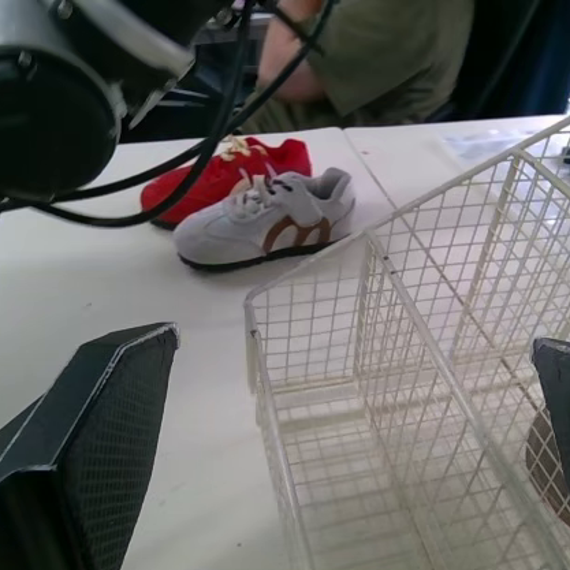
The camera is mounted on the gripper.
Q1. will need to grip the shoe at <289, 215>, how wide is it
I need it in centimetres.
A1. 6.9 centimetres.

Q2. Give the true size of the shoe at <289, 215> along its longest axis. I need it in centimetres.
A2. 16.8 centimetres.

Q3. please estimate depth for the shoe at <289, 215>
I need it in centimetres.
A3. 45.2 centimetres.

